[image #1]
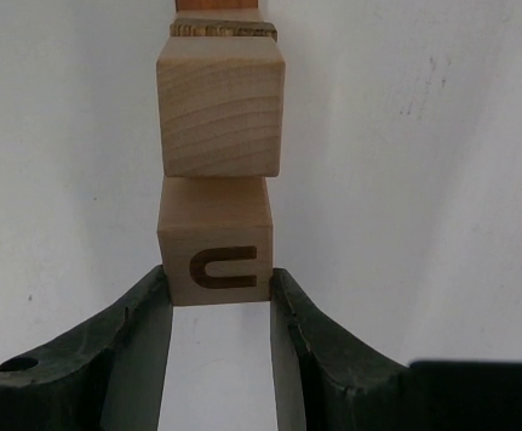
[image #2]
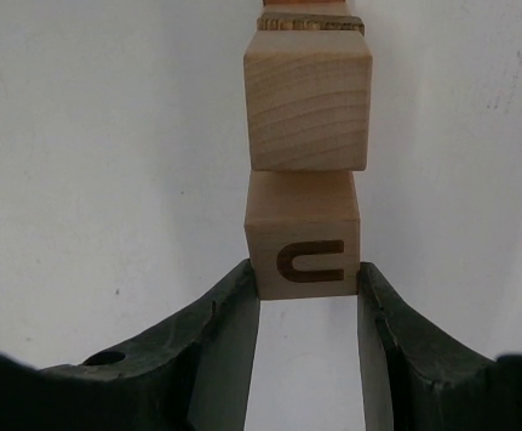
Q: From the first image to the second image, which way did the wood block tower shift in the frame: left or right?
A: right
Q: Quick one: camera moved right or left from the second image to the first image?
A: right
